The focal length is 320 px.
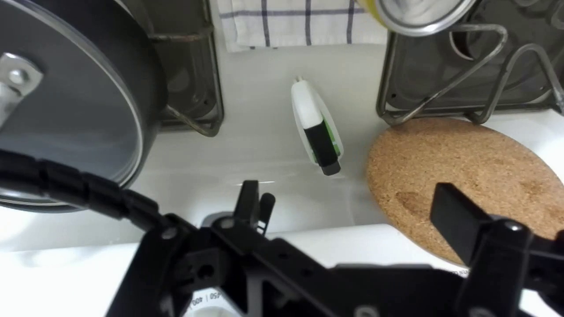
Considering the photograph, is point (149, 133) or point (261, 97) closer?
point (149, 133)

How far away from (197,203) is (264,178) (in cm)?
9.4

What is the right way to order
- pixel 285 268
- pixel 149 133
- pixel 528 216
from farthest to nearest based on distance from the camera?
pixel 528 216, pixel 149 133, pixel 285 268

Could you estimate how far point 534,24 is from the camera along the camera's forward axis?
0.976ft

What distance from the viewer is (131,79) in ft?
0.66

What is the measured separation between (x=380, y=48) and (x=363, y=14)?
0.04 meters

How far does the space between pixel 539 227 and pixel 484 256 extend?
0.26 meters

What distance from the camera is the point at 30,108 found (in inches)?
7.40

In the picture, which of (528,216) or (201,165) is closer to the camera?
(528,216)

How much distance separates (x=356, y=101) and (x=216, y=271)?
280 millimetres

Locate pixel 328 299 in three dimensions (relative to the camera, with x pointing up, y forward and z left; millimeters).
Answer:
(-31, 73, -10)

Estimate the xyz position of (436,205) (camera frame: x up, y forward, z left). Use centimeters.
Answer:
(-2.2, 15.7, -7.4)

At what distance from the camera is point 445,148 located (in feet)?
1.13

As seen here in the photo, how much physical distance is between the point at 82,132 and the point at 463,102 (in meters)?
0.38

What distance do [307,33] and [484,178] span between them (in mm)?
224

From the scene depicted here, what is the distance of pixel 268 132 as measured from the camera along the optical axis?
366mm

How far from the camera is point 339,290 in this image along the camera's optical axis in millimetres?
75

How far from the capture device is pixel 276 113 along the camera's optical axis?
1.155 feet

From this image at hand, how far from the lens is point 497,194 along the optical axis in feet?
1.01

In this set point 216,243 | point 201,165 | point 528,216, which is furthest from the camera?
point 201,165

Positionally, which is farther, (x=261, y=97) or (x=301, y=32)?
(x=261, y=97)

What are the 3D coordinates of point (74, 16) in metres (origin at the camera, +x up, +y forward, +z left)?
(0.076, 0.172, 0.111)

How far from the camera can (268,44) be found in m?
0.30
